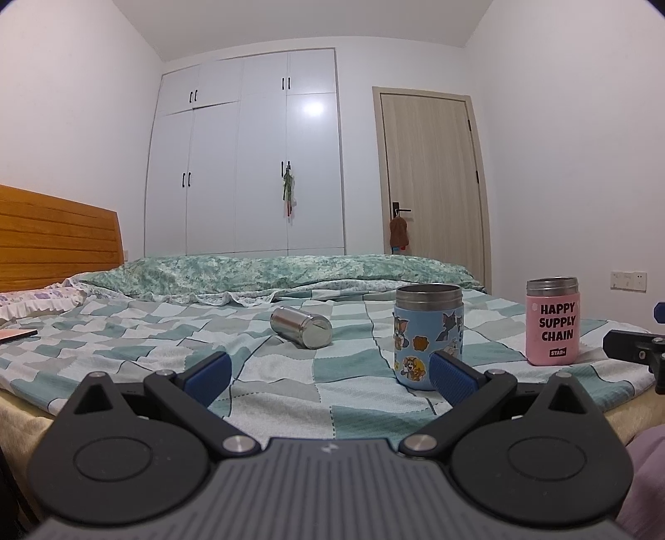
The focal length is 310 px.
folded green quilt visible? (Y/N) Y
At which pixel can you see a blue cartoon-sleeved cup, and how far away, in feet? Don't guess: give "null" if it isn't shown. 428,335, 1.0 ft
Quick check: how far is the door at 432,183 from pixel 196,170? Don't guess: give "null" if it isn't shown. 6.5 ft
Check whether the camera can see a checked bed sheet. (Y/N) Y
